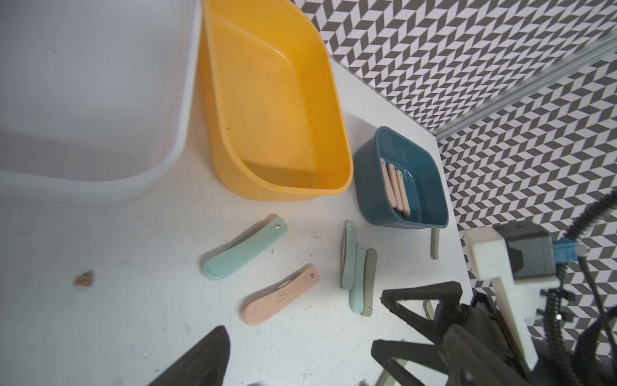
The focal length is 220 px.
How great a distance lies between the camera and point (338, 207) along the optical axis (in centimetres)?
34.9

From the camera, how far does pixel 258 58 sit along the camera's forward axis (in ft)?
1.06

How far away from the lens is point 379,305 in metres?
0.34

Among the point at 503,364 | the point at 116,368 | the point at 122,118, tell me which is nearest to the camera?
the point at 503,364

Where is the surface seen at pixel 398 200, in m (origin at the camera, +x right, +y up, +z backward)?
(0.190, -0.015, -0.445)

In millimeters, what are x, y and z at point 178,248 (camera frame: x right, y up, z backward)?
(-117, -48, -204)

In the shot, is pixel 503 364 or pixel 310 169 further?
pixel 310 169

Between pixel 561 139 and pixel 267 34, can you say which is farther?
pixel 561 139

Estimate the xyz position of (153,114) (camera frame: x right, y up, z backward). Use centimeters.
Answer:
(-14.7, 6.9, -22.5)

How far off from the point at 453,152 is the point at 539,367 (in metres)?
0.74

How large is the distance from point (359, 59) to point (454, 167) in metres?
0.51

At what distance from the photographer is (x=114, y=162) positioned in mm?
196

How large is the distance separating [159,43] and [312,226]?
0.839 ft

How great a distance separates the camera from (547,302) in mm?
148

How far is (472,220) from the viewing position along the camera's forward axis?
68.9cm

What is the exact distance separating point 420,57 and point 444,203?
323mm

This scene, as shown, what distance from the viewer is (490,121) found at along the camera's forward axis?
67.1 cm

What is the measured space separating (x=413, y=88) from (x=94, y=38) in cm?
61.8

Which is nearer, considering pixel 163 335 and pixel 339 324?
pixel 163 335

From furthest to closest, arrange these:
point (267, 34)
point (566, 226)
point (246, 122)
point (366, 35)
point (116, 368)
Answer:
point (566, 226) > point (366, 35) > point (267, 34) > point (246, 122) > point (116, 368)

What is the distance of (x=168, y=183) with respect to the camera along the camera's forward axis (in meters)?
0.21

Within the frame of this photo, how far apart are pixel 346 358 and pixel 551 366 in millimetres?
205

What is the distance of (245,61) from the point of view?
307mm
